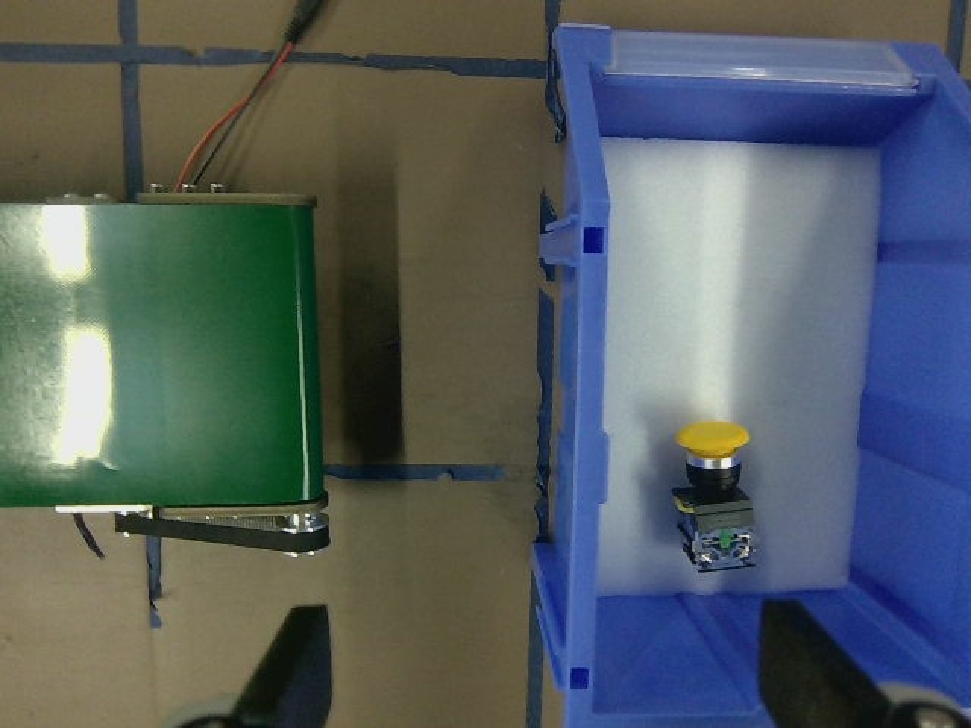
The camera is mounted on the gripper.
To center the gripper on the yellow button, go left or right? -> Hmm, right.
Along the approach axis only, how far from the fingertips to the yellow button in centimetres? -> Still 22.6cm.
